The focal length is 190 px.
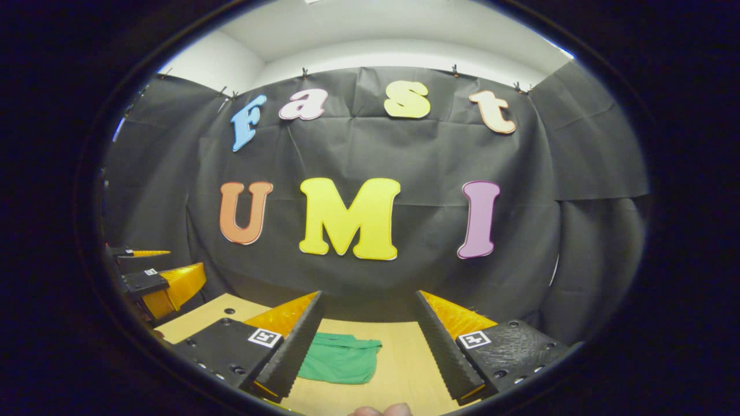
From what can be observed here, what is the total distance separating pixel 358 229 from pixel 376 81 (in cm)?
78.3

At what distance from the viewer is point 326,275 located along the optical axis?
61.9cm

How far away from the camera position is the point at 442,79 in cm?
65.1

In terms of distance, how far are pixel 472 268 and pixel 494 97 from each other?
93.9 cm

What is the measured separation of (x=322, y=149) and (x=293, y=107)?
319mm

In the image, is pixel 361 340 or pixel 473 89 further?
pixel 473 89

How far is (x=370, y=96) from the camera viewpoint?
2.150 feet

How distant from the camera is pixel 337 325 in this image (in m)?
0.629

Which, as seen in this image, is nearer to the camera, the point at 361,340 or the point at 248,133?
the point at 361,340

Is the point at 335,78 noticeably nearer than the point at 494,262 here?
No

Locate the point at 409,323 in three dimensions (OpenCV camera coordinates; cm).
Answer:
(16.7, 55.4, 66.4)

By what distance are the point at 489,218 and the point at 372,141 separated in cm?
54.1

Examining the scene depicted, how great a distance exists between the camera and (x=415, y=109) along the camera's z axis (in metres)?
0.652

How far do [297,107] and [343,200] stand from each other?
548mm

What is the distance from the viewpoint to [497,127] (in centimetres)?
59.9

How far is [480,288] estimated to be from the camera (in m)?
0.599

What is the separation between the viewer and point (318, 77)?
2.200 feet

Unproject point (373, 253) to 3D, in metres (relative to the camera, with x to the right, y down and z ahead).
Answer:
(0.008, 0.157, 0.617)

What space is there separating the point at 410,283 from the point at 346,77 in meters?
1.086

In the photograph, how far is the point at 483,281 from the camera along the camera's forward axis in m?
0.597

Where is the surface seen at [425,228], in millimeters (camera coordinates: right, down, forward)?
(183, 61, 610)
